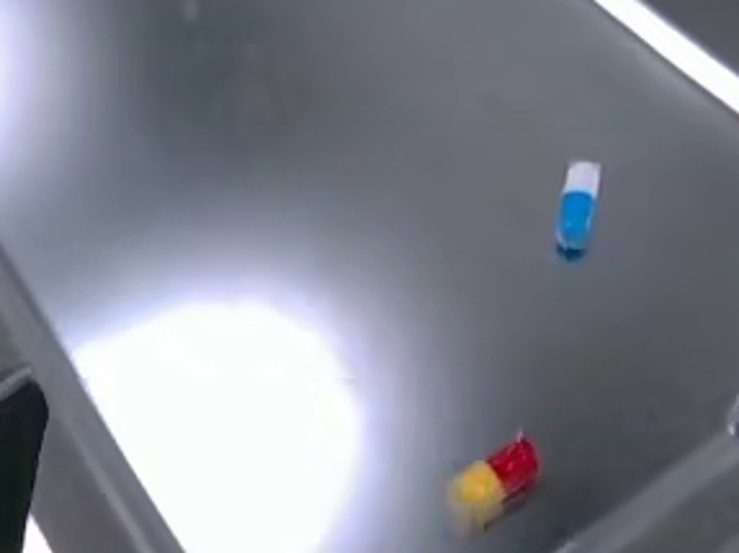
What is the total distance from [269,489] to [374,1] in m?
0.134

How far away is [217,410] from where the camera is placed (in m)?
0.203

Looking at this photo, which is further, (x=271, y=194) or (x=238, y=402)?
(x=271, y=194)

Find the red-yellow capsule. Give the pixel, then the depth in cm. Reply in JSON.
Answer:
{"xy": [495, 477], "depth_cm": 18.3}

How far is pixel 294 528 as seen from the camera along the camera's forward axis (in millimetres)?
188

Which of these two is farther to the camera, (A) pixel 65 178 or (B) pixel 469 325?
(A) pixel 65 178

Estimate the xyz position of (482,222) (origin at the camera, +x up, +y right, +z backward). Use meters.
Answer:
(0.012, 0.024, -0.223)

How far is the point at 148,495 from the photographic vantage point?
7.52 inches

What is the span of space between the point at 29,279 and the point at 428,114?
0.100 m

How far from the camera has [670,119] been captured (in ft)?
0.770

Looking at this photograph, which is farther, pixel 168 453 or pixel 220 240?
pixel 220 240

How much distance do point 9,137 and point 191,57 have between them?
0.164ft

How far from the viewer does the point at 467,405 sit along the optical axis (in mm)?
200

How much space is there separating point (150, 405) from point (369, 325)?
0.048m

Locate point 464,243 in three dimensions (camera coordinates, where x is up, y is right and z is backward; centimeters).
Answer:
(0.7, 2.0, -22.1)

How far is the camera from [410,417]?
0.199m

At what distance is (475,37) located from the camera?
253 mm

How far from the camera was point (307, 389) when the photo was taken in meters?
0.204
